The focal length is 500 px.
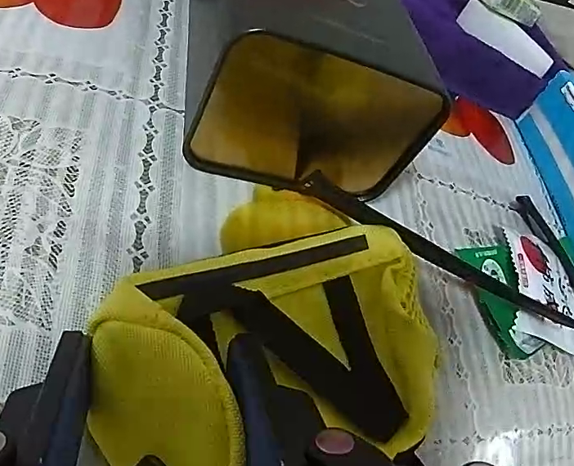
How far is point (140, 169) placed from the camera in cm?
16.2

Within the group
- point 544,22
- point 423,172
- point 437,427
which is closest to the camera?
point 437,427

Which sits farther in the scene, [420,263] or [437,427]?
[420,263]

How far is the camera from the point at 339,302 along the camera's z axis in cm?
14.3

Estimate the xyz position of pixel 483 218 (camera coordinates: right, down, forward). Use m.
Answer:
(0.100, -0.006, 0.240)

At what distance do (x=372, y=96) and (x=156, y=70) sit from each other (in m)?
0.091

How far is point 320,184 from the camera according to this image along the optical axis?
0.607 feet

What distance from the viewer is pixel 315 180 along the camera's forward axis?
0.604 ft

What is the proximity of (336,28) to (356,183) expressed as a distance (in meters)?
0.063

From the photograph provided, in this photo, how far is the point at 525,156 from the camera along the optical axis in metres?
0.304

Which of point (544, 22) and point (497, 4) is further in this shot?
point (544, 22)

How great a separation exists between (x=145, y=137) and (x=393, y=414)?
0.123 meters

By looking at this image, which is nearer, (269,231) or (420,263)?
(269,231)

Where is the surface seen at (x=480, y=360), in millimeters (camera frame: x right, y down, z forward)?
(79, 50, 186)

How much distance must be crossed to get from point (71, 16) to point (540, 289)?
0.243 meters

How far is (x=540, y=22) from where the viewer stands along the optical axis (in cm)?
47.8

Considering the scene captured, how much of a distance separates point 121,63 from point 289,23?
0.275 ft

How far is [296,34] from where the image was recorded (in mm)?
135

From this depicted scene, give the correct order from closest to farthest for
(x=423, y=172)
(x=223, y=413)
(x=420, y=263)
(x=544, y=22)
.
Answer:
(x=223, y=413) → (x=420, y=263) → (x=423, y=172) → (x=544, y=22)

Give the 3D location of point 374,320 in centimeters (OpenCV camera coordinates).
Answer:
(2.6, 2.5, 14.5)

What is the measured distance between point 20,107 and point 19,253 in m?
0.060

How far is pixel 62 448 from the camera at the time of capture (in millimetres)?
76

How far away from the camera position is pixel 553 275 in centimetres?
22.5
